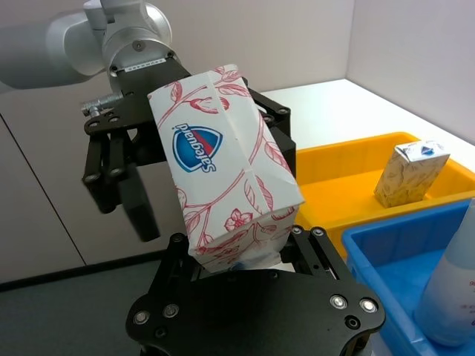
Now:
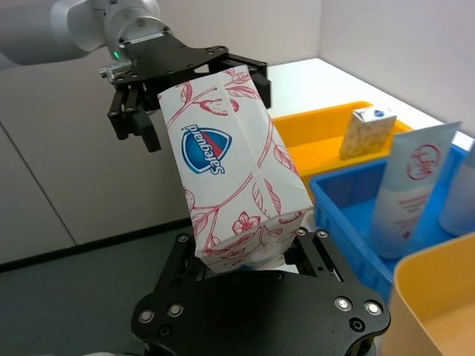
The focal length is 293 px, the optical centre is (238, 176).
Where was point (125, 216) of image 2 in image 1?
[138, 238]
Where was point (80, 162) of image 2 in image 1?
hidden
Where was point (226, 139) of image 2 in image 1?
moved
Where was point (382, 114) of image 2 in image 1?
[431, 152]
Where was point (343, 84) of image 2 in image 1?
[374, 109]
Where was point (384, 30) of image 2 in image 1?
[423, 50]
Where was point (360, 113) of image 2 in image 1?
[404, 150]
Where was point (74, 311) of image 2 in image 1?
[79, 337]
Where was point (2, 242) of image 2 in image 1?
[14, 259]
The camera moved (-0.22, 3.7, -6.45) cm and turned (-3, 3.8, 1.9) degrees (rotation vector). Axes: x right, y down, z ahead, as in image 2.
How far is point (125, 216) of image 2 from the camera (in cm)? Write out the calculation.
Same point in image 1: (138, 238)
Lens distortion: small
Corrected for the turn = (138, 238) rotated by (3, -3.8, -1.9) degrees = (119, 227)
Parallax in y = 227 - 216 = 11 px
Pixels from centre = 227 - 176 = 51 px
Depth = (focal length * move down - pixels from centre * move ahead) / parallax = (293 * 3.7 - 51 * (-6.45)) / 11 = (1084.1 - (-328.95)) / 11 = 1413.05 / 11 = 128.5 cm
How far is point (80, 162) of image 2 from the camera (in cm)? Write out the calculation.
Same point in image 1: hidden, so can't triangulate
Depth ~ 106.3 cm
